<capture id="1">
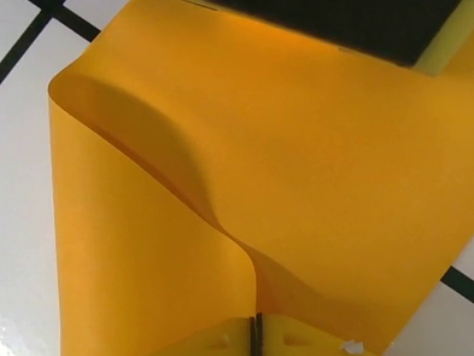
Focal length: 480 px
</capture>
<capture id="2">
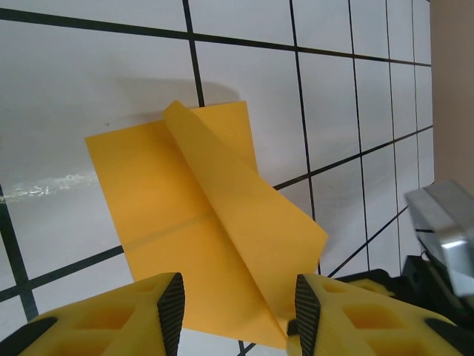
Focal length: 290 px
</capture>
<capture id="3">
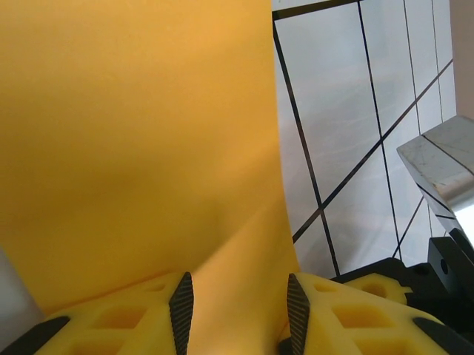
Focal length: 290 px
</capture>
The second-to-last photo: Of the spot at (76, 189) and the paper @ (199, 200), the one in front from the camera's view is the spot at (76, 189).
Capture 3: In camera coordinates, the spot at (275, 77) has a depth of 5.2 inches.
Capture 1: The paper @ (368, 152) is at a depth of 4.1 inches.
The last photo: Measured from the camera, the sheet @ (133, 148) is 3.4 inches away.
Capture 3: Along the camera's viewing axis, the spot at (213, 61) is 4.2 inches out.
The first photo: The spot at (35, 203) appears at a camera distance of 4.4 inches.
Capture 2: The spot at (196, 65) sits 6.4 inches from the camera.
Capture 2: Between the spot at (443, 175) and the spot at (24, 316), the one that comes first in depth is the spot at (24, 316).
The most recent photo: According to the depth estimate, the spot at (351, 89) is 7.3 inches from the camera.
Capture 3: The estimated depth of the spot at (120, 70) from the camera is 3.3 inches.
